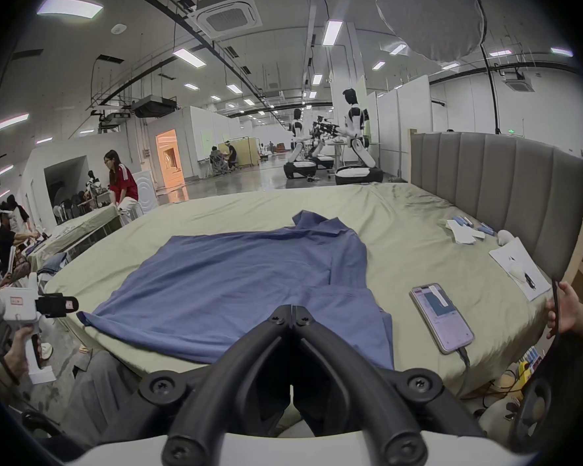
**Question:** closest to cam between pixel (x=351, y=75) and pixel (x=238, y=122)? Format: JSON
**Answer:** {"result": "pixel (x=351, y=75)"}

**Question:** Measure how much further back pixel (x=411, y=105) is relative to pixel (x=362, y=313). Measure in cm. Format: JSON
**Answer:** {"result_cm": 185}

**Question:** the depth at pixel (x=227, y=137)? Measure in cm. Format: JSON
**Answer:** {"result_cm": 757}

